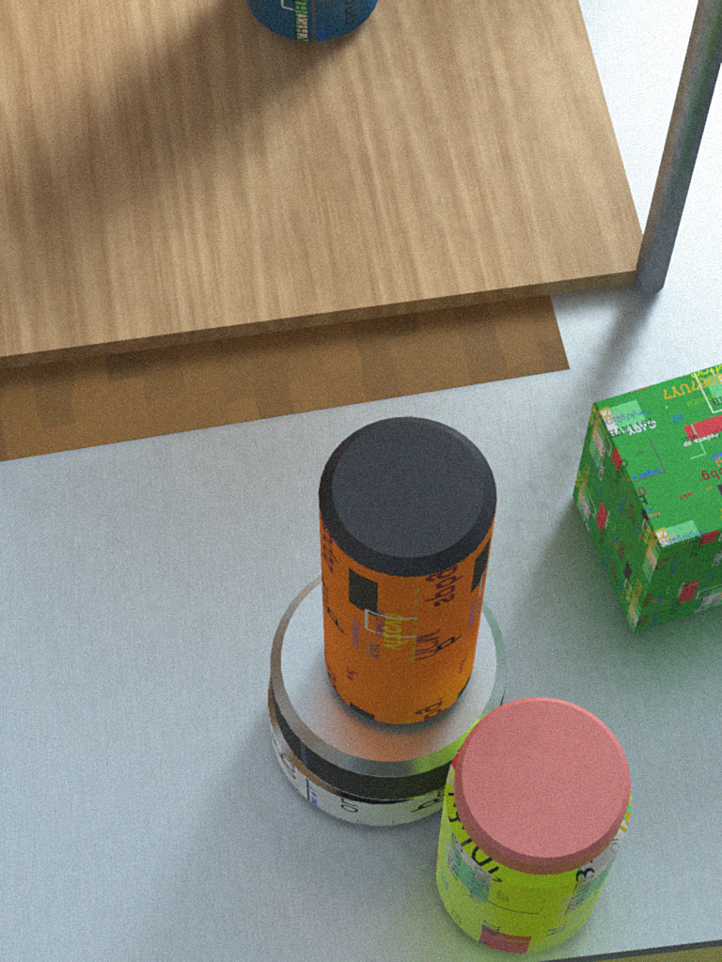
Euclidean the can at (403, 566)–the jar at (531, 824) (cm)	11.0
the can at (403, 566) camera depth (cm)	56.2
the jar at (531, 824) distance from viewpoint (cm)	61.8
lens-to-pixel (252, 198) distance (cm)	85.4
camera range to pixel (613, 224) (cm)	84.8
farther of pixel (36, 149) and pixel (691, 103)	pixel (36, 149)
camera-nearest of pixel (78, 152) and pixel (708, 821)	pixel (708, 821)
